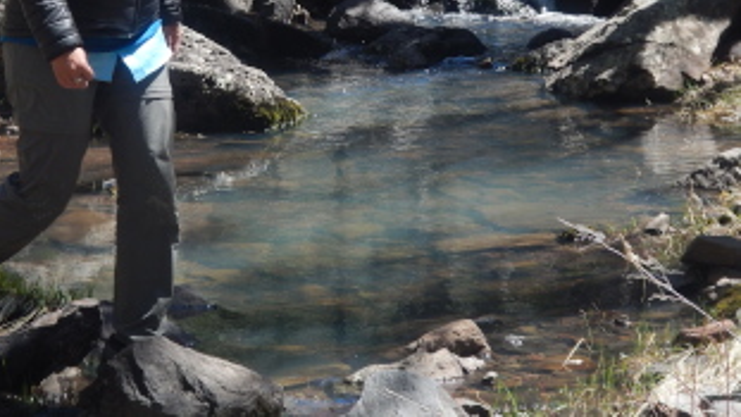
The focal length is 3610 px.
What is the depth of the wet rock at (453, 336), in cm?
904.1
